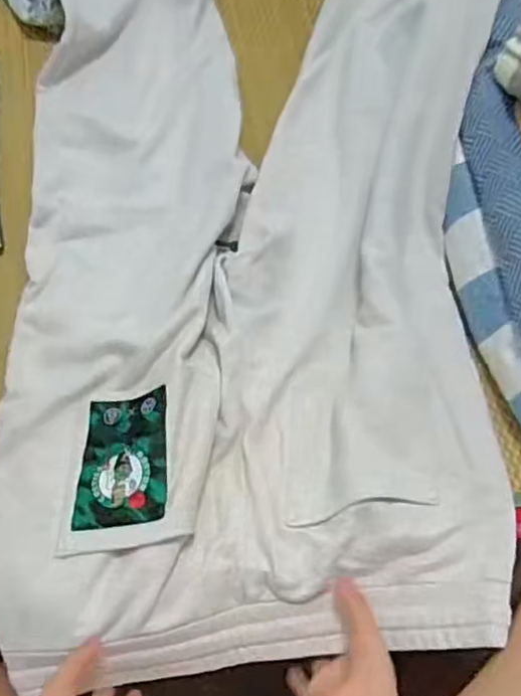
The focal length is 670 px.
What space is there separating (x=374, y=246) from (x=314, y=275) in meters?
0.066

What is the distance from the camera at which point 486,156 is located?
0.660 metres

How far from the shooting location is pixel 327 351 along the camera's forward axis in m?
0.642

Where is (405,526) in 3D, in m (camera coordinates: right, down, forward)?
(0.123, 0.152, 0.558)

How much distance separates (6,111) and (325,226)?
0.379m

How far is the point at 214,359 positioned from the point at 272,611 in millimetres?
226

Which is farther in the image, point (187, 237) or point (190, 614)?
point (187, 237)

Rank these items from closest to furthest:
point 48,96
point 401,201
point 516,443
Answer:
point 516,443, point 401,201, point 48,96

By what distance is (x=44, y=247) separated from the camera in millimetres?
683

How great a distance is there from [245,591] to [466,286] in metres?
0.359

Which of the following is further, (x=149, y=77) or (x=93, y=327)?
(x=149, y=77)

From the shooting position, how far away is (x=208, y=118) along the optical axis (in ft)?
2.455

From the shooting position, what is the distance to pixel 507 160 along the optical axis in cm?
64.9

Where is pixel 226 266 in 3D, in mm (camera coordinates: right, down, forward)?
(-33, -78, 653)

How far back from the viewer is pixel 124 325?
0.640 meters

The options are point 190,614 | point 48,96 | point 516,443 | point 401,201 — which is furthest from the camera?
point 48,96

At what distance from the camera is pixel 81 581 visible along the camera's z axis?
52.3cm

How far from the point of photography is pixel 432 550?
1.801 feet

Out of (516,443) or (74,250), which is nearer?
(516,443)

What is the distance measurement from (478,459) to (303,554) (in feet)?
0.565

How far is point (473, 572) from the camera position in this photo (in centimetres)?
53.2

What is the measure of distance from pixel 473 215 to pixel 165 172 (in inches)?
12.49

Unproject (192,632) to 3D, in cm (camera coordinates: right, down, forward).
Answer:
(-5.6, 23.4, 53.0)
